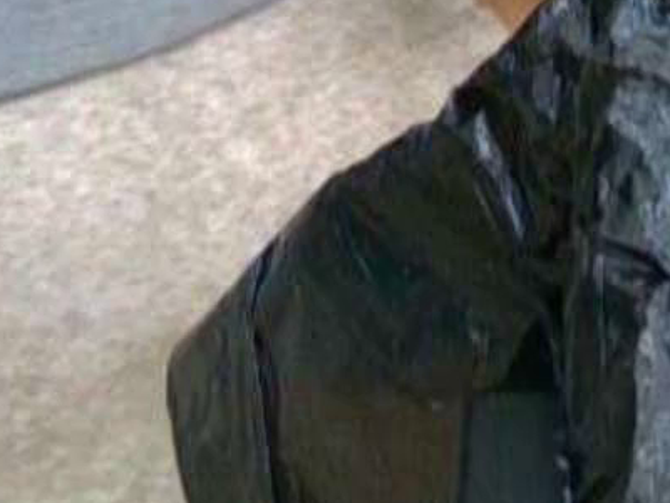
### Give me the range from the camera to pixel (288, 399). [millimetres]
It's roughly 165 millimetres from the lens.

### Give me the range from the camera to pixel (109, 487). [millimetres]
It's roughly 380 millimetres from the lens.

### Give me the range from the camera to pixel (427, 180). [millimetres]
It's roughly 141 millimetres from the lens.

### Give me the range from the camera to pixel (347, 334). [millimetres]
It's roughly 155 millimetres from the lens.

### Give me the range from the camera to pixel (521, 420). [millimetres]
It's roughly 115 millimetres from the lens.

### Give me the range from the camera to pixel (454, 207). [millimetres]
It's roughly 138 millimetres from the lens.

